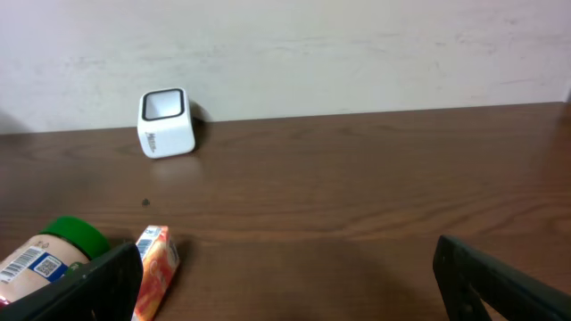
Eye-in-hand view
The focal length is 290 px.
**Question:** Starting at the middle of the photo, does the path to the green-lidded jar seen at 70,242 head towards or away from the right border?
[A] away from
[B] towards
**Answer:** [A] away from

**Question:** Want the orange box seen at 155,244 farther from the image centre? Push it from which side, left or right?
[A] right
[B] left
**Answer:** [A] right

